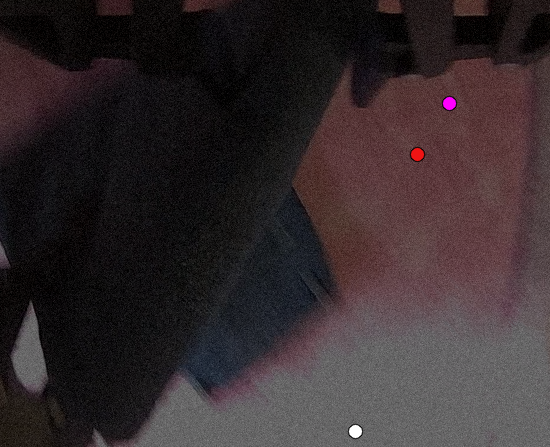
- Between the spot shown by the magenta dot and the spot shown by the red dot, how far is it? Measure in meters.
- 0.074 m
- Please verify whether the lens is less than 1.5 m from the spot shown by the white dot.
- yes
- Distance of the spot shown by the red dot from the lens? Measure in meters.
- 0.477 m
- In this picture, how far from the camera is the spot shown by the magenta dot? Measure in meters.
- 0.470 m
